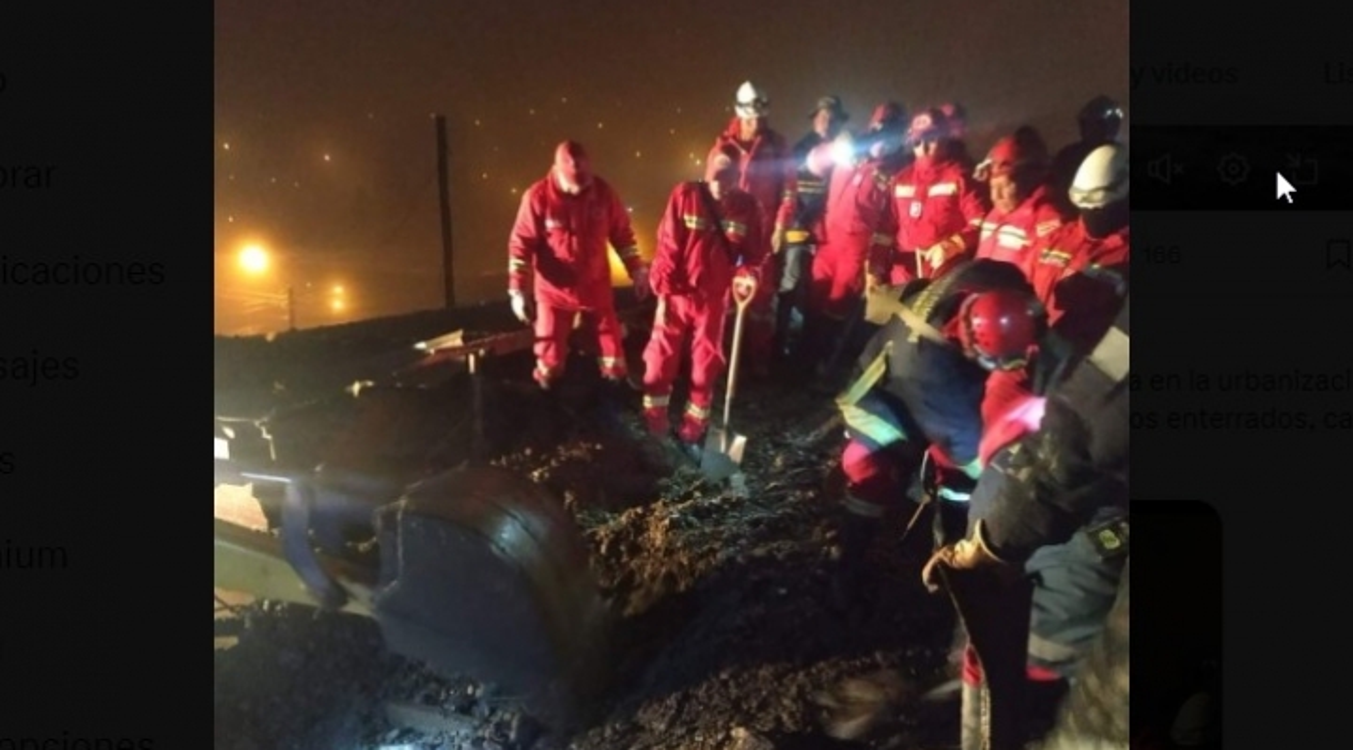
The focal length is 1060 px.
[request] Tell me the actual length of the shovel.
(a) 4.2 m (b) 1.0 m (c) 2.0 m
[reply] b
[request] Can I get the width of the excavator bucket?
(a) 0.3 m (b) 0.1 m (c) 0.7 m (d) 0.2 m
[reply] c
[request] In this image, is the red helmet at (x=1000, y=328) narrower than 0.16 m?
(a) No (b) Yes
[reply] a
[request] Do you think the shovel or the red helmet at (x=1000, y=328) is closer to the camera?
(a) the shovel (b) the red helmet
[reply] b
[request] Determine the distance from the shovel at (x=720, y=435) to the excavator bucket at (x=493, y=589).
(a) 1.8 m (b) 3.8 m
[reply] a
